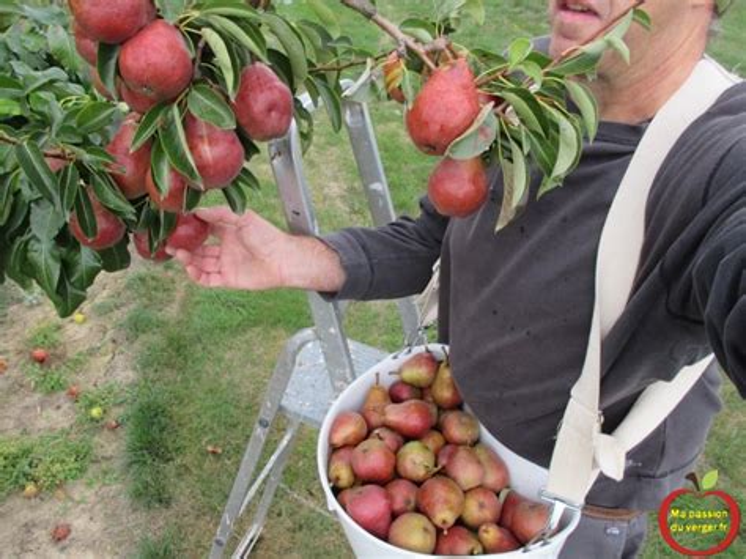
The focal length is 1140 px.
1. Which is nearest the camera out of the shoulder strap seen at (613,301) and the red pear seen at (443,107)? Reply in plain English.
The red pear, I think.
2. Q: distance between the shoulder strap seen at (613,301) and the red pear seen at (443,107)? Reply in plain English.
~37.0 centimetres
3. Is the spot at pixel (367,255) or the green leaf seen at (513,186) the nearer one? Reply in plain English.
The closer one is the green leaf seen at (513,186).
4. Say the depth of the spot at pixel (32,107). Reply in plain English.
The depth is 118.2 centimetres.
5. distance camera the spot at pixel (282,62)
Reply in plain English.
It's 117.0 centimetres away.
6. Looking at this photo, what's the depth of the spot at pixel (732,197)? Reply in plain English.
Roughly 116.4 centimetres.
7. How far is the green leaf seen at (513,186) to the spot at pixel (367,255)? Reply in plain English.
Straight line: 58.9 centimetres.
